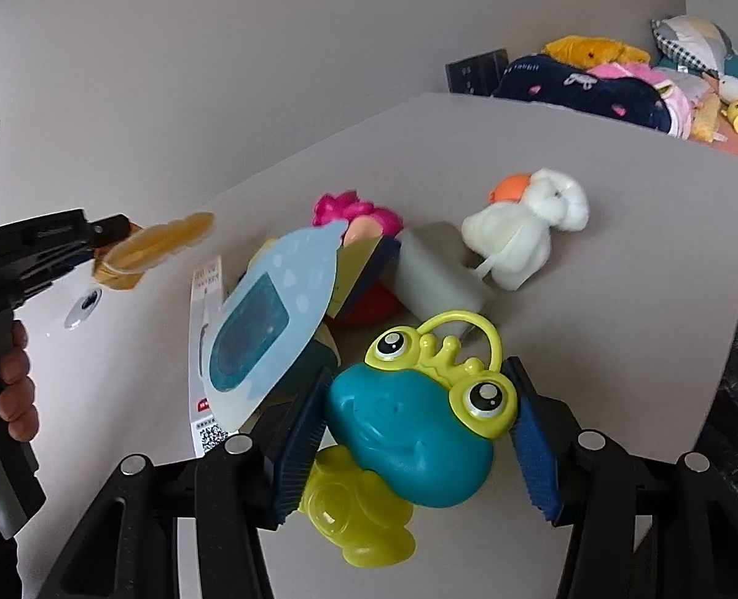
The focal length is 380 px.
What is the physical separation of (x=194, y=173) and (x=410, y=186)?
0.268 metres

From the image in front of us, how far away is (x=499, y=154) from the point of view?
32.0 cm

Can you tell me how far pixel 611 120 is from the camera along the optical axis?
1.055ft

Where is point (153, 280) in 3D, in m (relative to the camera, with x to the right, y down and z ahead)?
(-0.216, -0.016, 0.330)

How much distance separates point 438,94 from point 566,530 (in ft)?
1.895

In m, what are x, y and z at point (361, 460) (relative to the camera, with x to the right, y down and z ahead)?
(-0.003, 0.042, 0.093)

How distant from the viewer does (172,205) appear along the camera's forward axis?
0.401 m

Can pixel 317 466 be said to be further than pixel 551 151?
No

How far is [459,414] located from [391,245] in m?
0.101

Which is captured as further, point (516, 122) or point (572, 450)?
point (516, 122)

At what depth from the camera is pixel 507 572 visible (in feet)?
0.342

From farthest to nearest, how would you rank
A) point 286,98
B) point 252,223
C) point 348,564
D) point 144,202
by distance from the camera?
1. point 286,98
2. point 144,202
3. point 252,223
4. point 348,564

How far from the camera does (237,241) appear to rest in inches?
13.02

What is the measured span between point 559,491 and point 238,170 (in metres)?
0.467

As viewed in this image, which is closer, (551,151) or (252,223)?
(551,151)

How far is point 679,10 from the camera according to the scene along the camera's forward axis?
1.128 meters

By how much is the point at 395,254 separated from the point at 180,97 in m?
0.353

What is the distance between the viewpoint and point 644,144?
10.71 inches

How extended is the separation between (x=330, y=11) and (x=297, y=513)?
52.7 centimetres

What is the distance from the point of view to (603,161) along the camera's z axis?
0.882ft

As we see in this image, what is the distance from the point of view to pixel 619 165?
25.8 cm

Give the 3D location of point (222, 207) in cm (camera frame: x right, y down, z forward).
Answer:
(-17.2, -10.3, 40.4)

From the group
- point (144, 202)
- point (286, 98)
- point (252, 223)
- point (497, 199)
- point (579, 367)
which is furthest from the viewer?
point (286, 98)
